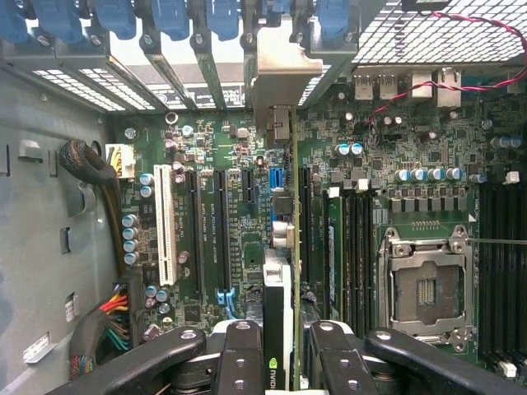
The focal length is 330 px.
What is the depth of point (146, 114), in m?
0.236
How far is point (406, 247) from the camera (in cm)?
24.5
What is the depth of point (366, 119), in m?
0.243
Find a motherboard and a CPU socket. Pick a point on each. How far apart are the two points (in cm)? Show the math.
Motherboard: at (394, 181), depth: about 24.8 cm
CPU socket: at (426, 277), depth: about 25.1 cm
Offset in the image plane: about 8.0 cm
Depth offset = 25.1 - 24.8 = 0.3 cm
Total distance = sqrt(offset in the image plane^2 + depth offset^2) = sqrt(8.0^2 + 0.3^2) = 8.0 cm
